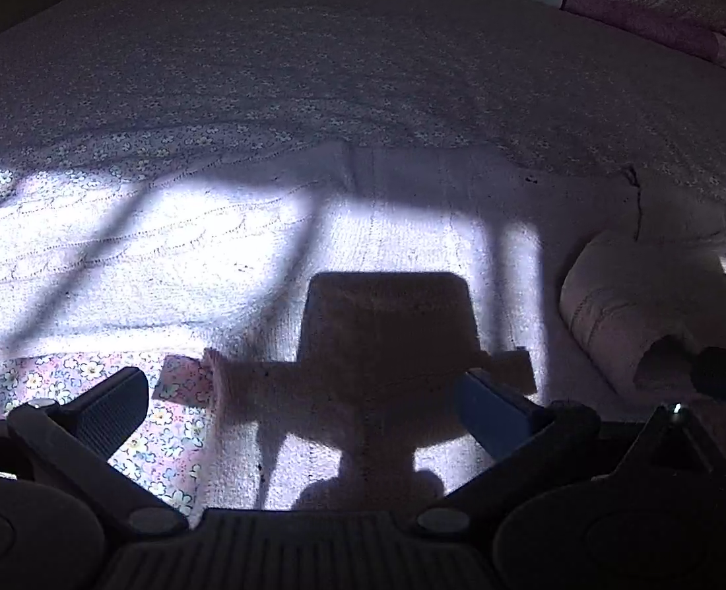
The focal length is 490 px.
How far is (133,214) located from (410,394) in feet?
0.657

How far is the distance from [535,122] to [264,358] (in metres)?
0.354

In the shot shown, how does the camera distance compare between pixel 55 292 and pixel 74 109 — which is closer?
pixel 55 292

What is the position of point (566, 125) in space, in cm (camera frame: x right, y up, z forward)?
(20.4, 16.0, 43.7)

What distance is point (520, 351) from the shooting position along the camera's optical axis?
24.6cm

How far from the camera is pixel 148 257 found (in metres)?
0.262

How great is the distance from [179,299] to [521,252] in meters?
0.203

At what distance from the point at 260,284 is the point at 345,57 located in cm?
33.9

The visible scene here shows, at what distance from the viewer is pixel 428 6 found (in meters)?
0.677

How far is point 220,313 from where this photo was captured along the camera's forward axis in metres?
0.242

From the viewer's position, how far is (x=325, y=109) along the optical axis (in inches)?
15.52

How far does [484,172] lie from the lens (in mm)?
340

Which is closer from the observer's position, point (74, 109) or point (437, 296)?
point (437, 296)

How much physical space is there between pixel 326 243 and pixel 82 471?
0.741 feet

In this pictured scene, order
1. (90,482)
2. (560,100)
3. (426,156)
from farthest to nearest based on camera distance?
(560,100) → (426,156) → (90,482)

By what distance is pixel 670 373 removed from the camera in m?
0.233

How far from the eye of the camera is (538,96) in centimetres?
48.1

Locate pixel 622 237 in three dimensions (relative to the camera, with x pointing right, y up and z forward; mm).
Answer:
(188, 37, 320)

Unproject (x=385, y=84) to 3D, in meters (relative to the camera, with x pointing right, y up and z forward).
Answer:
(0.025, 0.201, 0.448)

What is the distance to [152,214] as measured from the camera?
0.285 meters

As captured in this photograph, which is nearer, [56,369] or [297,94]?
[56,369]

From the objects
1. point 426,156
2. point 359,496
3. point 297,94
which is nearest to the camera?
point 359,496

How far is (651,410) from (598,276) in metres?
0.083
